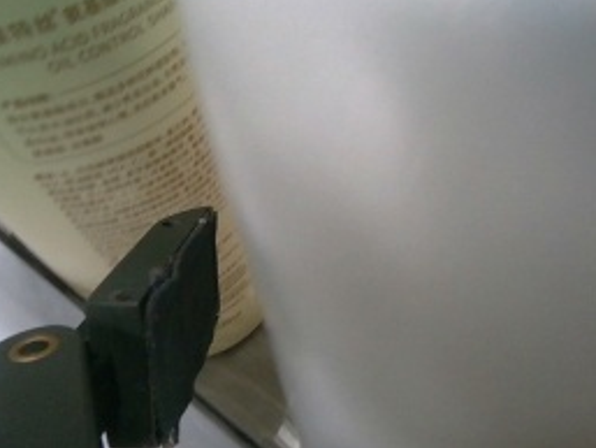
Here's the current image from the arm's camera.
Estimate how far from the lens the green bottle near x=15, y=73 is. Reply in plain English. The green bottle near x=15, y=73 sits about 87 mm away.
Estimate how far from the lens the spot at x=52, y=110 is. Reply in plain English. The spot at x=52, y=110 sits about 95 mm away.
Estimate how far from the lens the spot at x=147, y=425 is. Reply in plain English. The spot at x=147, y=425 sits about 75 mm away.
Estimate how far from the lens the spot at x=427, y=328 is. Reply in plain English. The spot at x=427, y=328 sits about 161 mm away.
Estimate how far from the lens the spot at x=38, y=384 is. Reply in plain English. The spot at x=38, y=384 sits about 65 mm away.
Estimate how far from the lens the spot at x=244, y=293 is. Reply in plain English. The spot at x=244, y=293 sits about 196 mm away.
